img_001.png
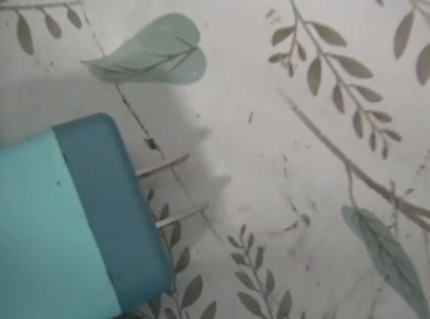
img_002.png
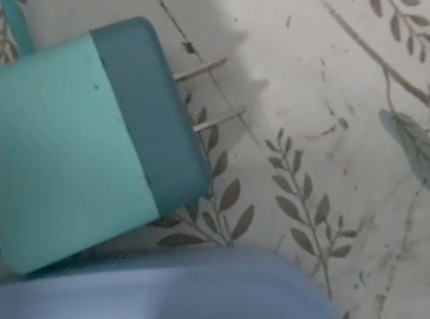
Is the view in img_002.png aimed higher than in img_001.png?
no
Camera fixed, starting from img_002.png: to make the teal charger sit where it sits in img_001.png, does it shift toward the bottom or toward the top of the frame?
toward the bottom
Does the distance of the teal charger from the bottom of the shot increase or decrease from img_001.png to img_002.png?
increase
